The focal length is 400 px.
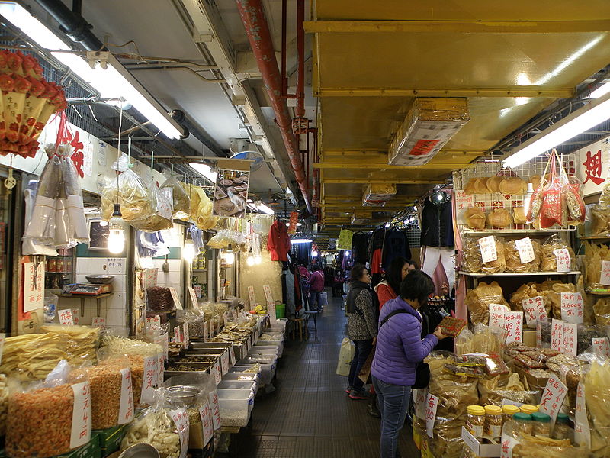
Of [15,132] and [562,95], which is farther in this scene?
[562,95]

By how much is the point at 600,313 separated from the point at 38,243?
572 centimetres

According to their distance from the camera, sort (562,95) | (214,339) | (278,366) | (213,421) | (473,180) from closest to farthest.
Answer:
(562,95) → (213,421) → (473,180) → (214,339) → (278,366)

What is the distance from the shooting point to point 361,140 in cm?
438

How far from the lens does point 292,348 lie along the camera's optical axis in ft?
34.1

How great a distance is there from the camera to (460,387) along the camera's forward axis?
3525 mm

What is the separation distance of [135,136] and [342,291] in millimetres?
20086

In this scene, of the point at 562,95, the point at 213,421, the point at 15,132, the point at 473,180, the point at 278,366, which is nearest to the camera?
the point at 15,132

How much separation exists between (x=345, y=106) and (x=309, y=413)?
15.2ft

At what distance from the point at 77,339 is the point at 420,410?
325cm

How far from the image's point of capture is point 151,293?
6.61m

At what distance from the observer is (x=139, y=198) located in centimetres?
374

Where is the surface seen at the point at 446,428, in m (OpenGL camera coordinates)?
(1.24, -1.75, -3.48)

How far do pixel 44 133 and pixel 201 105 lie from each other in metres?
2.39

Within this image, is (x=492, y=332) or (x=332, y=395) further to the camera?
(x=332, y=395)

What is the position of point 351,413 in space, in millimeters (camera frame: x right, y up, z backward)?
(691, -2760, -5945)

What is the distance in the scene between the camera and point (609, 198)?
3604 mm

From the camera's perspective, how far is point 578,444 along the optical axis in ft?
7.97

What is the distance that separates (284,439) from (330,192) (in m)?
4.40

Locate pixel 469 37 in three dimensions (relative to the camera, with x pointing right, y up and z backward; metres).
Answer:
(0.94, 1.10, -2.28)

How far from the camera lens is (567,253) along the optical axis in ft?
15.7

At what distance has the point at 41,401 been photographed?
239cm

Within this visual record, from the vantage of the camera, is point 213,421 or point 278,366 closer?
point 213,421
